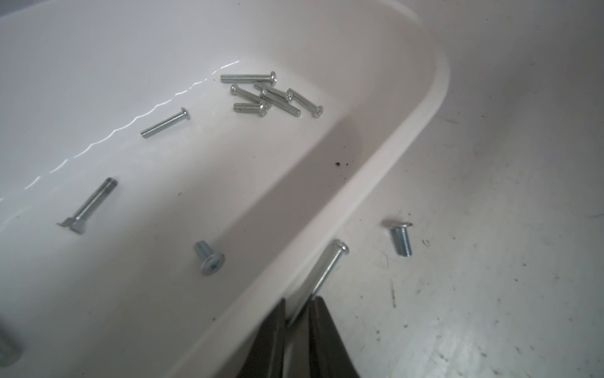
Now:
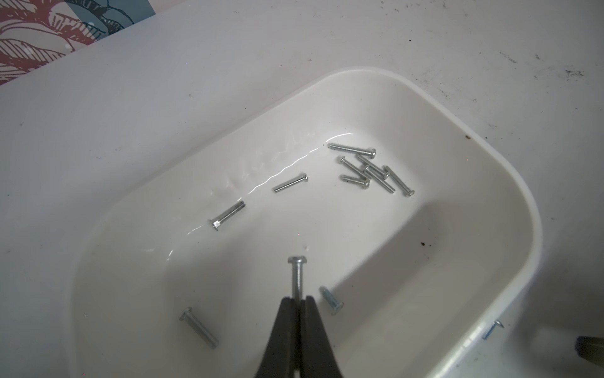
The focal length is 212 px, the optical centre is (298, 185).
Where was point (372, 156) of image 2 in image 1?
[272, 81]
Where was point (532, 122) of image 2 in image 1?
[446, 32]
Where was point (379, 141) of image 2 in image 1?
[277, 63]
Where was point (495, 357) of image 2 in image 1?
[439, 280]
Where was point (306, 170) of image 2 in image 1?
[187, 105]
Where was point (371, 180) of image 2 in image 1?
[271, 106]
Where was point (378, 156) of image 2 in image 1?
[280, 81]
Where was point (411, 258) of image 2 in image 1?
[324, 182]
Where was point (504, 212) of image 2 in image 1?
[407, 74]
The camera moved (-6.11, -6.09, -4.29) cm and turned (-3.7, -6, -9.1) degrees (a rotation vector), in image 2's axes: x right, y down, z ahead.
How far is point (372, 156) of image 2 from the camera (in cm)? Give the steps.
Match in image 1: (272, 81)
Lens distortion: small, but non-square pixels can throw off triangulation
Depth: about 20.3 cm
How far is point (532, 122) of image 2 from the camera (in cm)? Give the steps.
Match in image 1: (446, 32)
Lens distortion: small, but non-square pixels can throw off triangulation
Depth: about 21.9 cm
